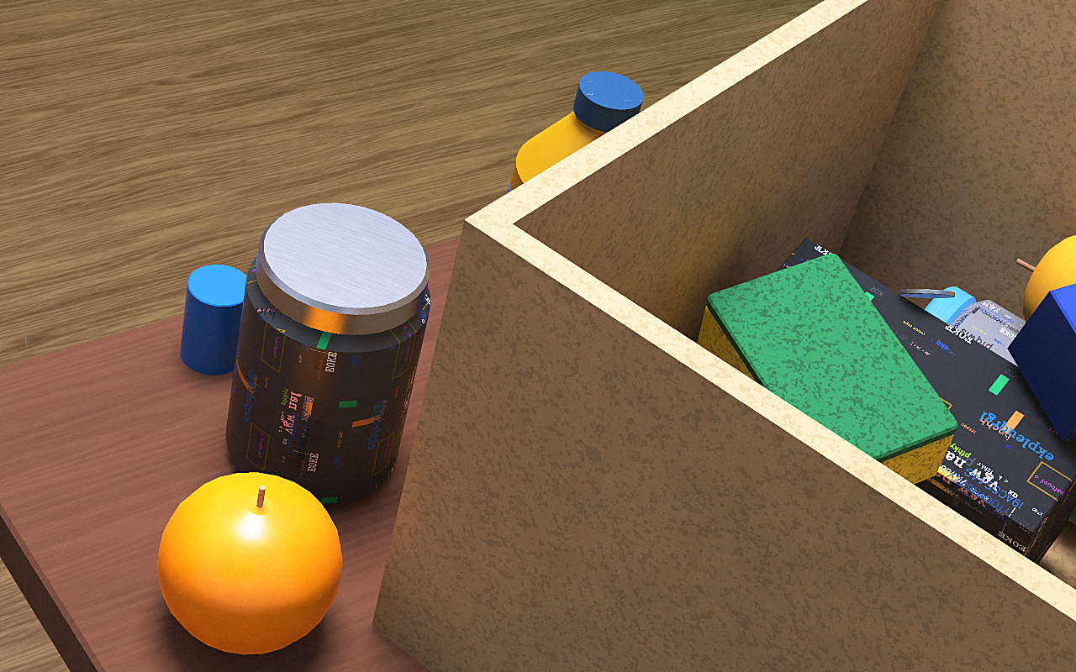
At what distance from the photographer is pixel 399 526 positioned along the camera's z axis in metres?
0.74

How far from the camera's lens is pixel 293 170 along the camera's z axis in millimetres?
2254

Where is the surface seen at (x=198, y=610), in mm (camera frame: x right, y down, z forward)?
(-132, 107, 720)

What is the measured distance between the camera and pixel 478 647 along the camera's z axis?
0.74 metres

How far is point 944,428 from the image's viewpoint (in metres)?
0.75

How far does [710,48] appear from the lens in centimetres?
267.7

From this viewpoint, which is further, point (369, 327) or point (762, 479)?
point (369, 327)

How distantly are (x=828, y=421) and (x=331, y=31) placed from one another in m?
1.85

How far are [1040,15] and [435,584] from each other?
1.316 ft

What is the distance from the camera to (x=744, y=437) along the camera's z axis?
0.60 m

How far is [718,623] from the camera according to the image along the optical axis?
65.1 centimetres

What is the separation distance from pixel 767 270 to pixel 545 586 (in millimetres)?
280

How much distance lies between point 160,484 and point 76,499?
0.04 m

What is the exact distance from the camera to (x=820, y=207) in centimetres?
93.7

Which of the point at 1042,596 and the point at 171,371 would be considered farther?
the point at 171,371

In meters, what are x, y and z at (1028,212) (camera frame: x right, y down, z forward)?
(0.246, -0.062, 0.929)

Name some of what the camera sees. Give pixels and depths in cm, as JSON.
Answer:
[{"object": "sponge", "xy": [832, 362], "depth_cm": 76.7}, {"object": "cylinder", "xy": [212, 319], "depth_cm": 85.2}]

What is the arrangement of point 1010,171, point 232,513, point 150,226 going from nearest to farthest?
point 232,513, point 1010,171, point 150,226
